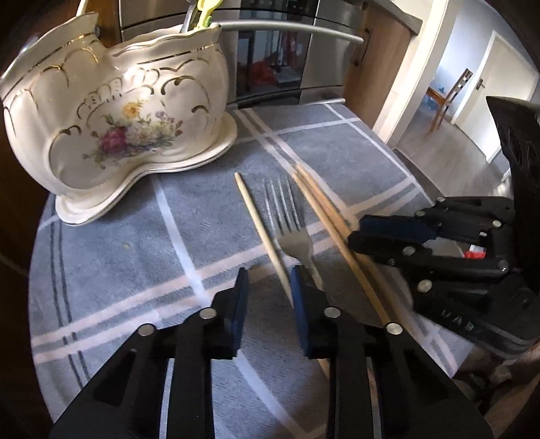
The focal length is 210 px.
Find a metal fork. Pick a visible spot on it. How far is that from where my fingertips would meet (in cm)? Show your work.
Where the fingertips would meet: at (269, 277), depth ≈ 13.1 cm
Metal fork: at (289, 230), depth ≈ 15.0 cm
Forward = object depth − fingertip depth = 15.0 − 13.1 = 1.9 cm
Right of the fingertips ≈ 1.4 cm
Down from the fingertips ≈ -2.9 cm
Total distance = √(forward² + right² + down²) = √(1.9² + 1.4² + (-2.9)²) = 3.7 cm
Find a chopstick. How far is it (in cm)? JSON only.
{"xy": [353, 264], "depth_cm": 14.0}
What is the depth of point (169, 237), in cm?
13.6
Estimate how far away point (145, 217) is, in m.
0.141
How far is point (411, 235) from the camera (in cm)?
11.7
